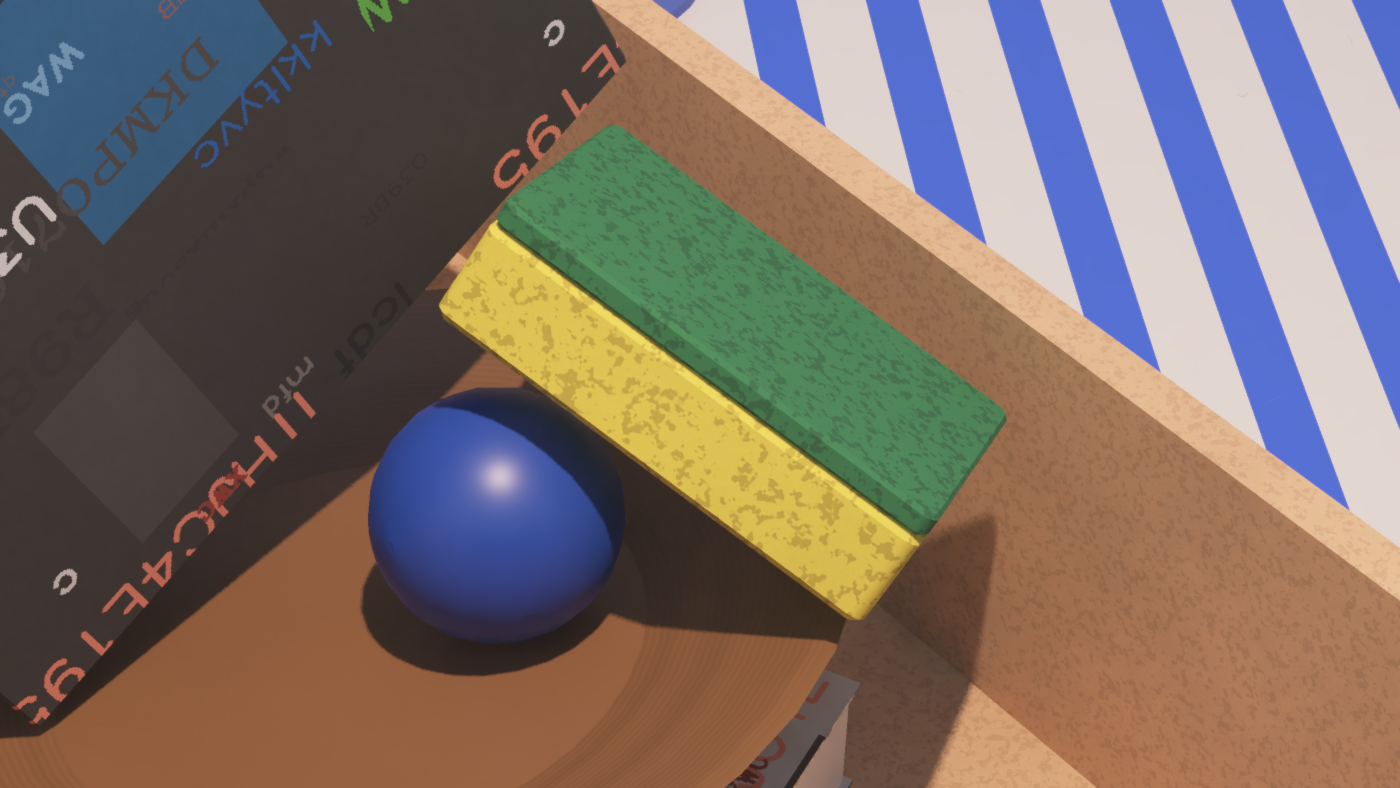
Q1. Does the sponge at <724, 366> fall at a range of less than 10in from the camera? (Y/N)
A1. N.

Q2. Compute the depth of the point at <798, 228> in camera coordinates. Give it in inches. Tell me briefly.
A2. Estimated at 32.6in.

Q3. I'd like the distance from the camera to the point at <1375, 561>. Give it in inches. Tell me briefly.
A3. That's 28.3in.

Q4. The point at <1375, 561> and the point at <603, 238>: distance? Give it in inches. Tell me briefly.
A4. ~6.8in

